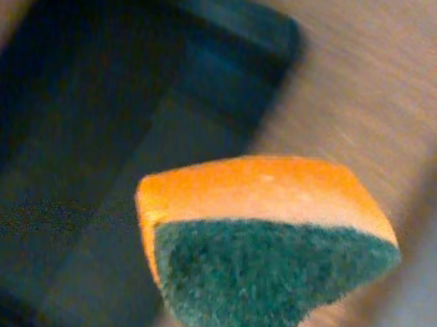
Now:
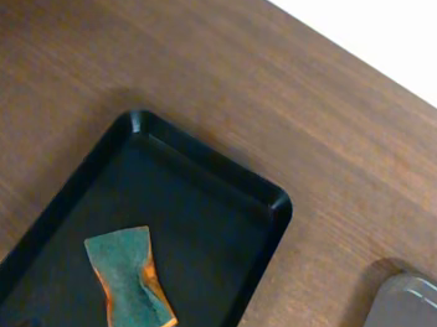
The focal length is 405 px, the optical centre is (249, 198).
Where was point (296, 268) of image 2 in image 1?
[327, 138]
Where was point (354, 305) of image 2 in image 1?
[419, 188]
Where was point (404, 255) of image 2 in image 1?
out of view
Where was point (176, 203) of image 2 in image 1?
[159, 64]
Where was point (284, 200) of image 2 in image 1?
[296, 33]
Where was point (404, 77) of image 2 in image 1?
out of view
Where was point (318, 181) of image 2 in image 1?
[366, 11]
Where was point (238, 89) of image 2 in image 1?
out of view
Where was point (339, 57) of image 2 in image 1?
out of view
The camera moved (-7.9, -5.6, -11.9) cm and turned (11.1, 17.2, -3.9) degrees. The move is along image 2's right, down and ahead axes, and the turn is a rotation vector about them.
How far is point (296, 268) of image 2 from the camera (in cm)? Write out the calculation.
Same point in image 1: (327, 138)
Lens distortion: small
With the camera's turn undone = (327, 138) rotated by (-11.1, -17.2, 3.9) degrees = (205, 219)
Disparity in x = 205 − 296 = -91 px
Pixels from centre = 205 − 249 = -44 px
Depth = (focal length × move right − pixels from centre × move ahead) / disparity = (405 × (-7.9) − (-44) × (-11.9)) / (-91) = (-3199.5 − 523.6) / (-91) = -3723.1 / (-91) = 40.9 cm
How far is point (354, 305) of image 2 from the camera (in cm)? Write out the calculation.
Same point in image 1: (419, 188)
Lens distortion: small
With the camera's turn undone = (419, 188) rotated by (-11.1, -17.2, 3.9) degrees = (287, 272)
Disparity in x = 287 − 354 = -67 px
Pixels from centre = 287 − 249 = 38 px
Depth = (focal length × move right − pixels from centre × move ahead) / disparity = (405 × (-7.9) − 38 × (-11.9)) / (-67) = (-3199.5 − (-452.2)) / (-67) = -2747.3 / (-67) = 41.0 cm
